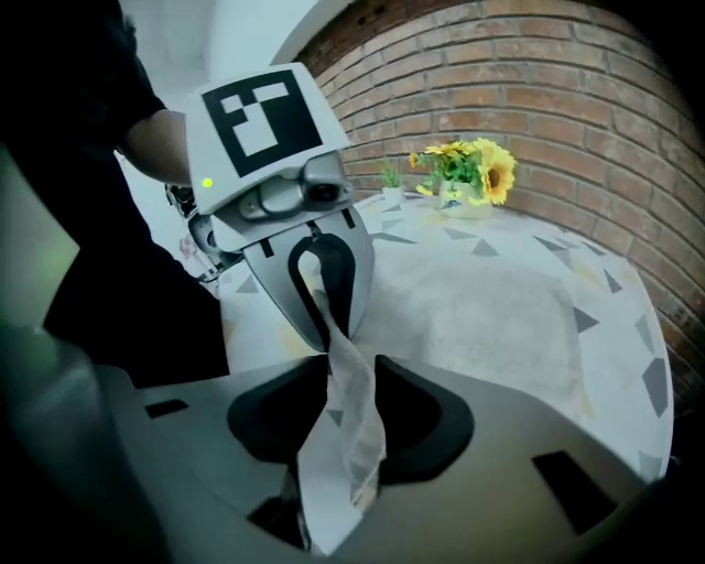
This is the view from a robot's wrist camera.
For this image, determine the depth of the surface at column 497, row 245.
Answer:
0.227 m.
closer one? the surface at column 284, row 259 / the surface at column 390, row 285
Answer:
The surface at column 284, row 259.
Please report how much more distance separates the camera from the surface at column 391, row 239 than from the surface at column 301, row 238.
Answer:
0.187 m.
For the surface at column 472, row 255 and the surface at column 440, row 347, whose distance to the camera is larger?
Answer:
The surface at column 472, row 255.
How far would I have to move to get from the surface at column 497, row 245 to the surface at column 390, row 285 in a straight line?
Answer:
0.206 m.
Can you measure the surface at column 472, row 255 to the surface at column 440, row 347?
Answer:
0.166 m.
